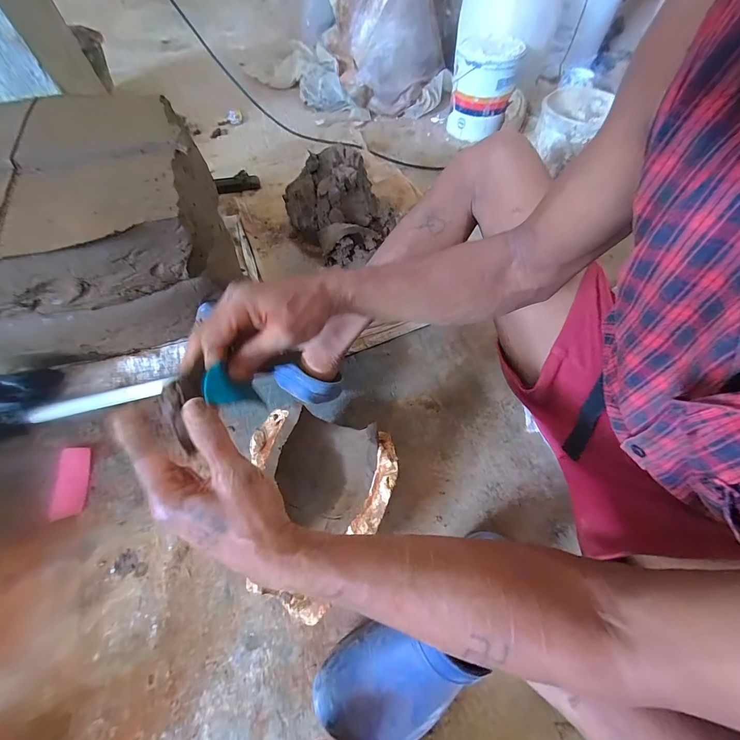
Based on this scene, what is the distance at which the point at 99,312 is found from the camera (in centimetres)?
50.4

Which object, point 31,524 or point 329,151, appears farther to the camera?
point 329,151

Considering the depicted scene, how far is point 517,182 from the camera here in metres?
0.51

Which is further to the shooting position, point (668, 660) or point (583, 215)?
point (583, 215)

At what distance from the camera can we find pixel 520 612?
0.21 metres

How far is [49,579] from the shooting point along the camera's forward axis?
17.14 inches

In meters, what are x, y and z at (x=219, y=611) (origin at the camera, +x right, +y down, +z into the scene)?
(-0.194, 0.311, 0.420)

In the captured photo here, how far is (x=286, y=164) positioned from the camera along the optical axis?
0.96 metres

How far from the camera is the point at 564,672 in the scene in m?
0.20

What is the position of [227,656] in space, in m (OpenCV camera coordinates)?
(-0.174, 0.350, 0.398)

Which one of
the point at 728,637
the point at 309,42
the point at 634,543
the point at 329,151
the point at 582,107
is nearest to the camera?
the point at 728,637

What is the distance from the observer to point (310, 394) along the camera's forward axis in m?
0.51

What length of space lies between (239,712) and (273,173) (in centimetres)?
112.7

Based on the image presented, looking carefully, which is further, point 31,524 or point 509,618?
point 31,524

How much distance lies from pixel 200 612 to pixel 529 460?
50.9 cm

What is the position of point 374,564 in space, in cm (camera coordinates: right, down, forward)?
(0.4, 13.9, 23.2)

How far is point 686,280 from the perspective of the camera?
206mm

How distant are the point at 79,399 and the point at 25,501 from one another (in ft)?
0.53

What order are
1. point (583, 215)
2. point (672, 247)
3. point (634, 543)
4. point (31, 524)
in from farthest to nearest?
1. point (31, 524)
2. point (634, 543)
3. point (583, 215)
4. point (672, 247)

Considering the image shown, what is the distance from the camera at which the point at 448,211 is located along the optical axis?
0.52 meters

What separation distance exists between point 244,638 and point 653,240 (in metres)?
0.57

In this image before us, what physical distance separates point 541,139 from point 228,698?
1.12 m

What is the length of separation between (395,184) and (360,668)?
965 mm
